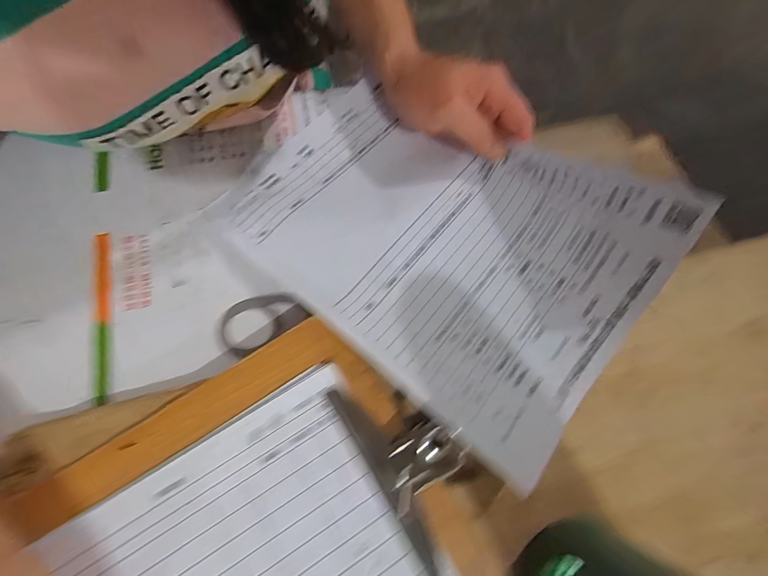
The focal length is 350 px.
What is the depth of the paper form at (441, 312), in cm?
23.6
